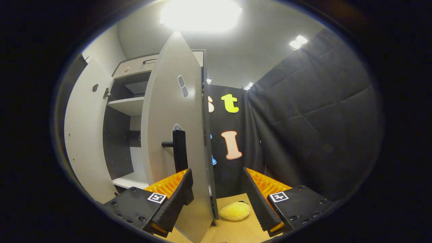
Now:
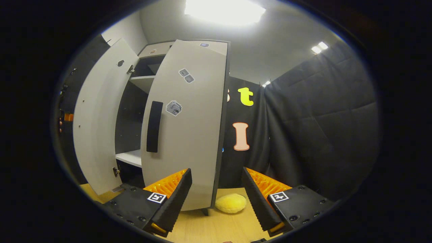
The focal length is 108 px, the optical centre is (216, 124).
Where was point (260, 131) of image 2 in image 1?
[249, 136]
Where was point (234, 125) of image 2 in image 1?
[222, 134]
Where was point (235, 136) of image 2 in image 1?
[226, 145]
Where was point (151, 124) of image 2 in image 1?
moved
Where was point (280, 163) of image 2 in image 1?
[276, 165]
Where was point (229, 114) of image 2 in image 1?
[215, 124]
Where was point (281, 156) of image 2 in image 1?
[276, 158]
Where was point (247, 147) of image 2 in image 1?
[239, 154]
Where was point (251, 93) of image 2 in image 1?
[235, 99]
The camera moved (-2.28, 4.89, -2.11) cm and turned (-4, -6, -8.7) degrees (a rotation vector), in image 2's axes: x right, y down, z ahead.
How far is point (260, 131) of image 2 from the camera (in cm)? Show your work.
In image 1: (249, 136)
Lens distortion: small
Without the rotation = (249, 136) rotated by (4, 6, 8.7) degrees = (260, 135)
Shift in y = 135 - 131 = 4 px, too small to triangulate
Estimated depth ~ 106.3 cm
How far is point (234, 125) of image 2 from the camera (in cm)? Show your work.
In image 1: (222, 134)
Lens distortion: small
Without the rotation = (222, 134) rotated by (4, 6, 8.7) degrees = (232, 128)
Shift in y = 128 - 125 = 3 px, too small to triangulate
Estimated depth ~ 102.5 cm
